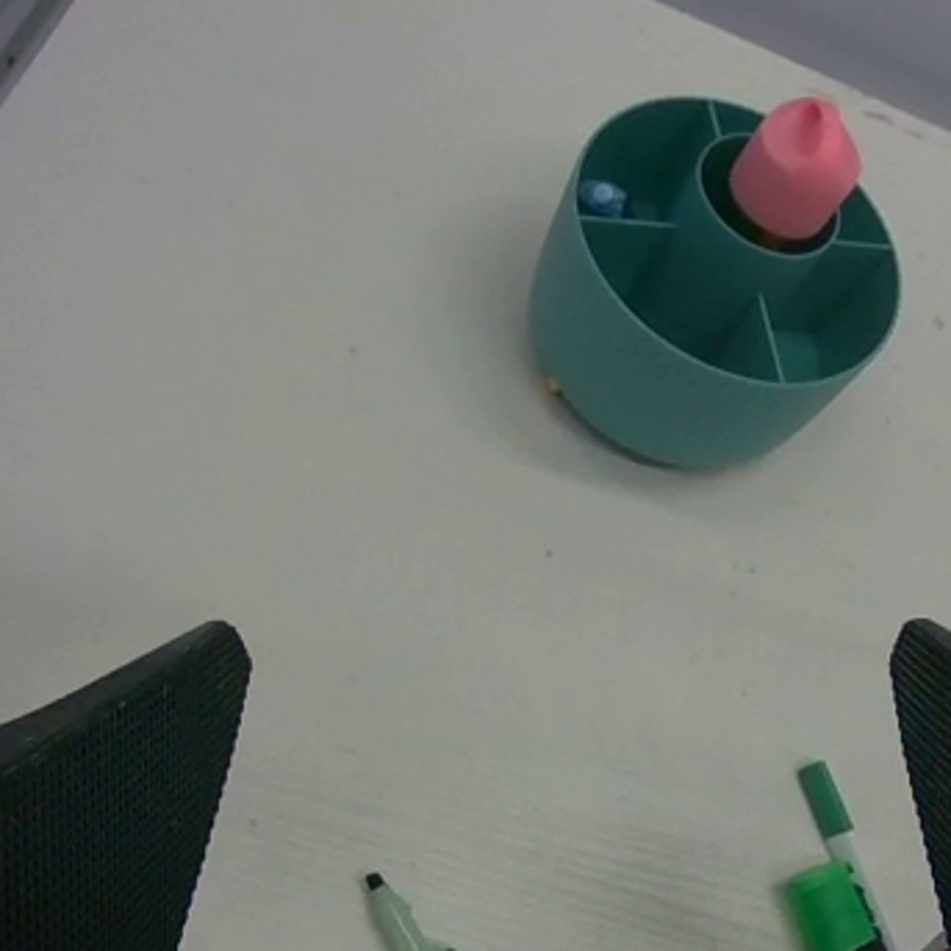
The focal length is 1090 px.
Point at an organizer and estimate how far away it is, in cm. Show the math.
Location: (744, 331)
Edges: (563, 191), (841, 389)
Span in pixels = sqrt((841 - 563)^2 + (389 - 191)^2) = 341 px
True span ≈ 13.6 cm
Depth = focal length * true span / span in pixels = 1090 * 13.6 / 341 = 43.5 cm
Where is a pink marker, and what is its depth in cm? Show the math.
Location: (799, 164)
Edges: (755, 224), (838, 113)
Span in pixels = sqrt((838 - 755)^2 + (224 - 113)^2) = 139 px
True span ≈ 4.9 cm
Depth = focal length * true span / span in pixels = 1090 * 4.9 / 139 = 38.4 cm
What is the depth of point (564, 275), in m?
0.44
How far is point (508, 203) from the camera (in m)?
0.54
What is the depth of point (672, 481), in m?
0.50
